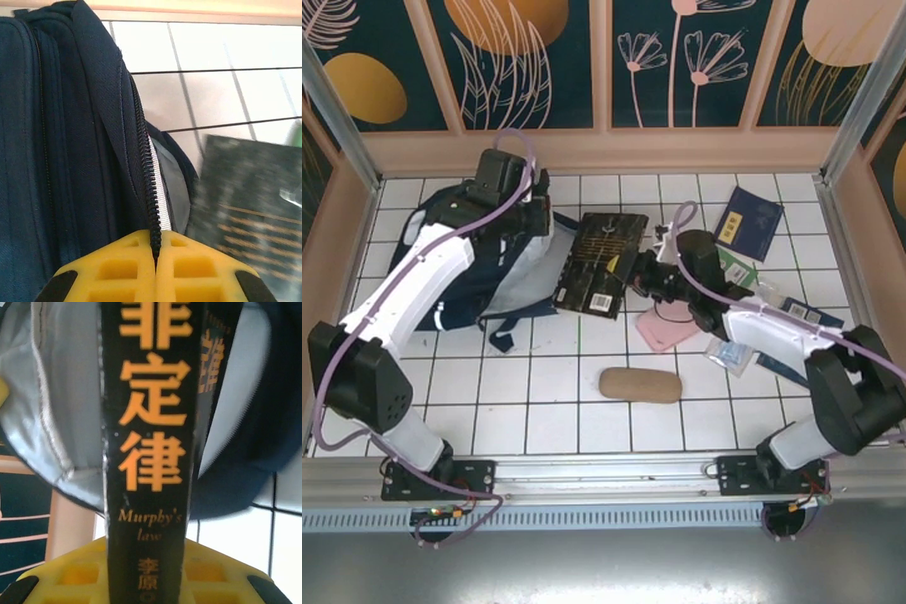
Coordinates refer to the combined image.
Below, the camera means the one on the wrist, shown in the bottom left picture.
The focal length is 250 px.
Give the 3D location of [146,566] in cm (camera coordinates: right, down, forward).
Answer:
(-0.1, 2.2, 4.9)

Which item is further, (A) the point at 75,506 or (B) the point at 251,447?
(A) the point at 75,506

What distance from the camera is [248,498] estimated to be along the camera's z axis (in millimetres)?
251

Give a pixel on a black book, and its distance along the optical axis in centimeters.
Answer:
(152,428), 4.0 centimeters

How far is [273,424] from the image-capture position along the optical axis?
23.6 centimetres

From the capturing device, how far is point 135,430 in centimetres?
4.0

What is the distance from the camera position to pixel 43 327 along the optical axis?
0.177m

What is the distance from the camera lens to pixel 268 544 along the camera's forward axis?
9.42 inches

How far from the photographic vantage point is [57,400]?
184mm

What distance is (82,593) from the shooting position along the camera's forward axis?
56 mm

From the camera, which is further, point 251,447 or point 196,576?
point 251,447

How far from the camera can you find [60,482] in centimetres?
20.1

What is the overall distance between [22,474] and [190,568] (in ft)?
2.154

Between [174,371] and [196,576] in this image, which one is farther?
[196,576]

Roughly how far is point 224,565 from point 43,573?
0.048 m

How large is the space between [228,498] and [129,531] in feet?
0.736

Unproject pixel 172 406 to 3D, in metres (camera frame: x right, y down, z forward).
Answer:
(0.003, -0.007, 0.038)

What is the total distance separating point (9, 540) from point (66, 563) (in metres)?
0.667
